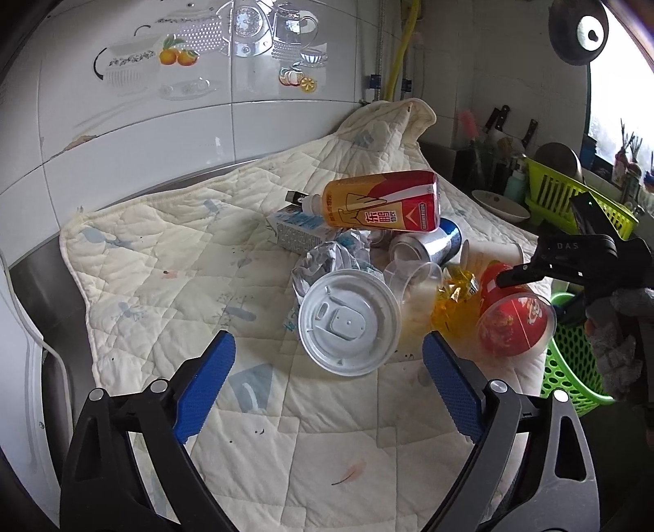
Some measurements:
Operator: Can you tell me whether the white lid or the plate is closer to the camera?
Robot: The white lid.
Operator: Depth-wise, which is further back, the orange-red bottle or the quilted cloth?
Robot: The quilted cloth.
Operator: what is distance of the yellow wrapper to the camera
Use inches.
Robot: About 8.8 inches.
